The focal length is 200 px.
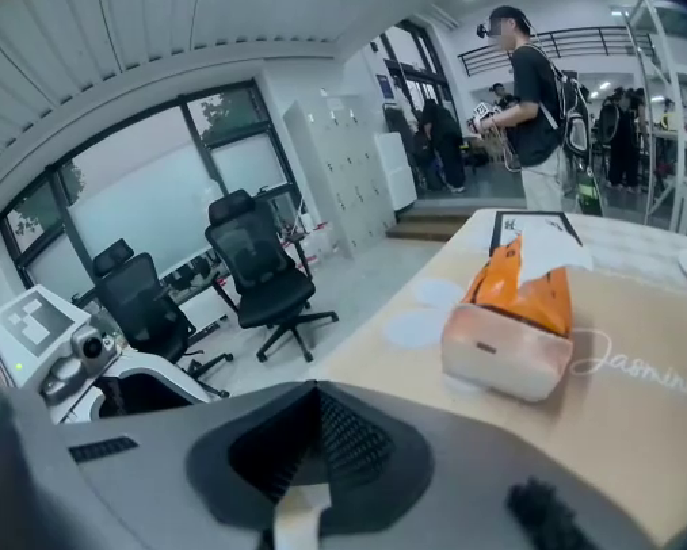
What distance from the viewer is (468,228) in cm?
41.0

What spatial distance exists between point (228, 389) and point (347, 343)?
4.786 ft

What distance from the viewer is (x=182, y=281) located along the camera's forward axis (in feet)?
6.570

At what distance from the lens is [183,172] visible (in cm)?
174.3

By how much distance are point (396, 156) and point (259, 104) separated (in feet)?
6.095

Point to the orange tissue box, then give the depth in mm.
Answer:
[510, 317], 115 mm

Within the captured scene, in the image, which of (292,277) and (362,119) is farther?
(362,119)

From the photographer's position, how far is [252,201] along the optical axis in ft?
4.411

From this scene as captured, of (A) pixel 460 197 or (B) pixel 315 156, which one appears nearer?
(B) pixel 315 156

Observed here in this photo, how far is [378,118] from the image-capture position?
7.959 feet

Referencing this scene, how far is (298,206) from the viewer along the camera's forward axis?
2.608m

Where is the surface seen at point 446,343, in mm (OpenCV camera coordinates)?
(85, 55, 155)

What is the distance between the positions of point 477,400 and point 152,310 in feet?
5.496

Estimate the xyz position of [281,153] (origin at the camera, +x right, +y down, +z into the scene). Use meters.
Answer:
(-0.756, -1.546, 2.297)

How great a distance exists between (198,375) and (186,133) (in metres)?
2.530

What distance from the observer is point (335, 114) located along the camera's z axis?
1910 mm

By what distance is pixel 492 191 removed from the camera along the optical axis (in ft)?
7.347

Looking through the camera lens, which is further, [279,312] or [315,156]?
[315,156]
